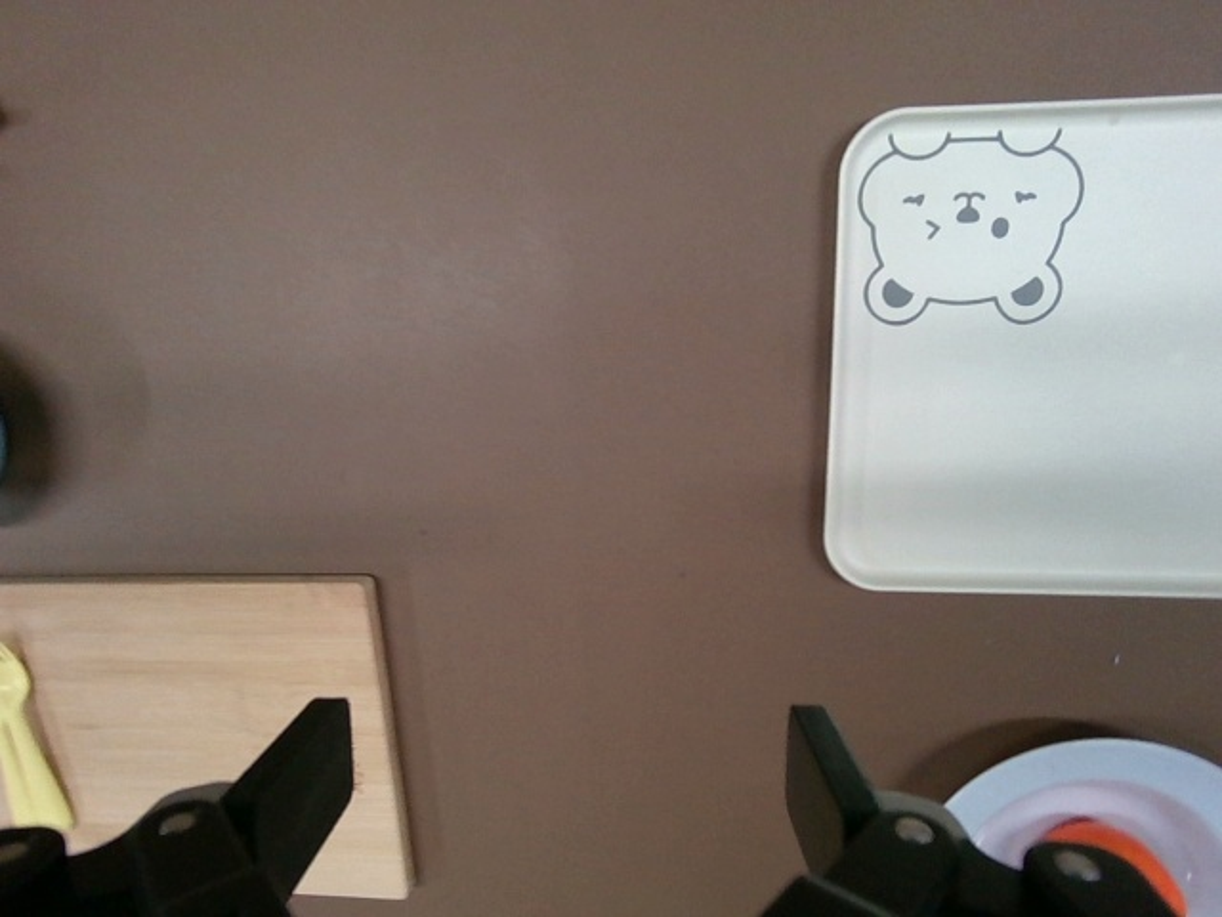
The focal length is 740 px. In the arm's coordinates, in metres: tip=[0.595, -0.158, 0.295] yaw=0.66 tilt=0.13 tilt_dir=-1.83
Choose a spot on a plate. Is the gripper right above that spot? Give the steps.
Plate: at (1024, 438)
Going straight down, the gripper lands at: (651, 486)
Gap right in the picture ≈ 0.214 m
Gap up in the picture ≈ 0.030 m
Picture right, in the arm's axes = (cos(yaw), sin(yaw)) = (cos(0.66), sin(0.66)) = (0.790, 0.613)
Picture up, in the arm's axes = (-sin(yaw), cos(yaw)) = (-0.613, 0.790)
Move = gap right × picture right + gap up × picture up = 0.214 × (0.790, 0.613) + 0.030 × (-0.613, 0.790) = (0.151, 0.155) m
New position = tip + move = (0.595, -0.158) + (0.151, 0.155) = (0.746, -0.003) m
Length of the move = √(0.151² + 0.155²) = 0.216 m
Lined up (within 0.02 m)? 0.216 ≥ 0.02, so no
